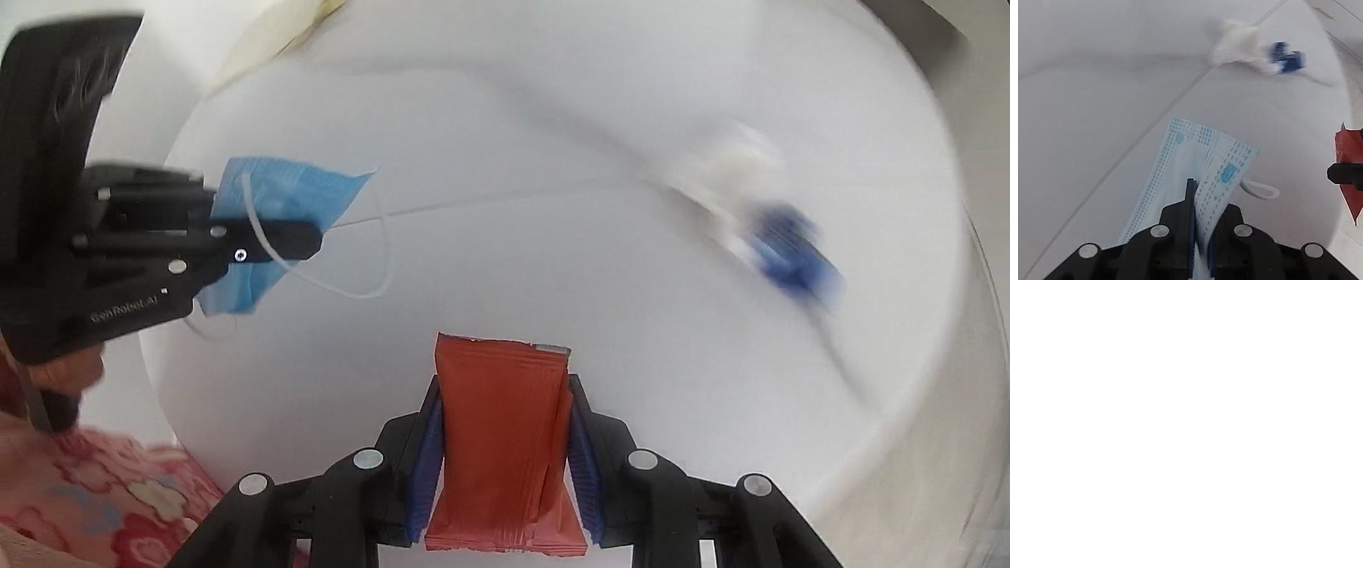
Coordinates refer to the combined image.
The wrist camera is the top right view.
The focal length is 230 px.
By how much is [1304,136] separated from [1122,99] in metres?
0.23

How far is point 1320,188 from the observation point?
0.24 m

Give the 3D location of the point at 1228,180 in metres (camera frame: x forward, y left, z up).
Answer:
(0.088, -0.015, -0.016)

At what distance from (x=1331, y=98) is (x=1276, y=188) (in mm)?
181

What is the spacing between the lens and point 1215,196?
8.8 cm

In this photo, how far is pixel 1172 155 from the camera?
13.5cm

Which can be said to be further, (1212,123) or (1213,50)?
(1213,50)

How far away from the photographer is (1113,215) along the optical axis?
0.21 m

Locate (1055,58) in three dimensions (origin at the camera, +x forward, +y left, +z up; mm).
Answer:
(274, 199, 117)

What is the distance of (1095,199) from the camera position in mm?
212

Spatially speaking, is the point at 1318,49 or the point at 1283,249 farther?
the point at 1318,49

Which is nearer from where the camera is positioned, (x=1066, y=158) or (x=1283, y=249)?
(x=1283, y=249)

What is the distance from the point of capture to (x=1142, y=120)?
9.86 inches

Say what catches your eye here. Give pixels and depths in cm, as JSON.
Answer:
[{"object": "crumpled white tissue", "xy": [1235, 42], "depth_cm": 29.0}, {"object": "blue wrapper", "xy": [1287, 60], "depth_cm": 29.3}, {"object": "white round table", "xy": [1057, 115], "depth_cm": 24.1}, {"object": "light blue face mask", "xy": [1188, 166], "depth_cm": 12.4}]

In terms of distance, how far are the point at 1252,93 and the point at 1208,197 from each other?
0.22 metres

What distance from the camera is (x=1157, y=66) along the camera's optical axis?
0.28 metres

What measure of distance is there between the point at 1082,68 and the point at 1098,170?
0.14m

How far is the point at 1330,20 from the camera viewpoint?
1442 millimetres
